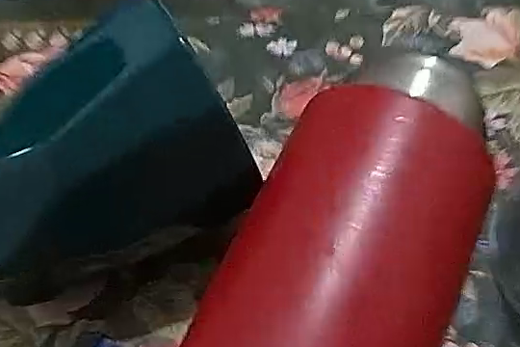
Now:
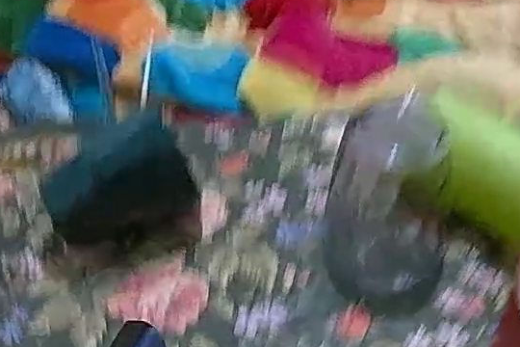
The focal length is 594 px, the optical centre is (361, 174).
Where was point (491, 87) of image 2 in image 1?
out of view
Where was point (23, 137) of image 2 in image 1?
out of view
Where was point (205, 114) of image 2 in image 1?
out of view
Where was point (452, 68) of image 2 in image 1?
out of view
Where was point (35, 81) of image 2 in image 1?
out of view
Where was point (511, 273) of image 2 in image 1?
out of view
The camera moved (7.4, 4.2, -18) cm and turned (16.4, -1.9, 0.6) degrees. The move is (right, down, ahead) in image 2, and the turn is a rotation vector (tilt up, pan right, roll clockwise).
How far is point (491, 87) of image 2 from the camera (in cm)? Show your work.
Same point in image 1: out of view, so can't triangulate
Depth: about 64.6 cm
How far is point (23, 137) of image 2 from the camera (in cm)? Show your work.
Same point in image 1: out of view, so can't triangulate
Depth: about 56.9 cm
